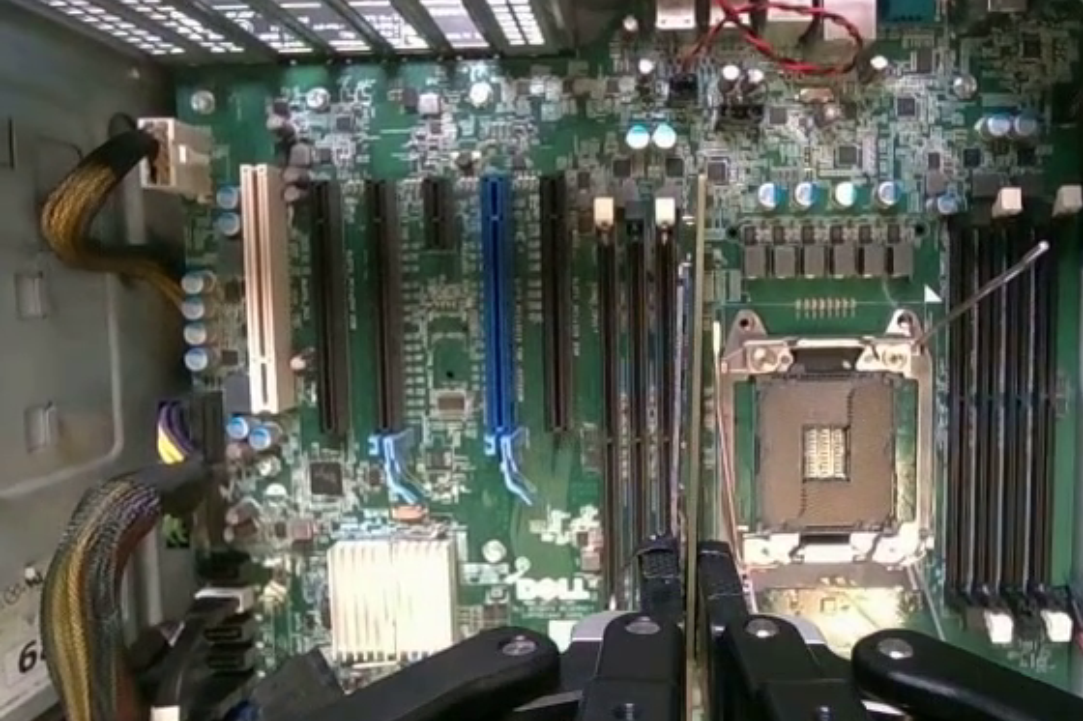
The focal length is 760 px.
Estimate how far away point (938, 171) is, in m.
0.27
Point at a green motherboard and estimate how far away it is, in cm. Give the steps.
Pixel: (461, 457)
Opposite edges: (186, 331), (1078, 331)
Span in the image = 1078 - 186 = 892 px
Actual span: about 31.6 cm
Distance = focal length * actual span / span in the image = 760 * 31.6 / 892 = 26.9 cm
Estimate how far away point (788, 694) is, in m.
0.09
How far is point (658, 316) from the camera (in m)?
0.27
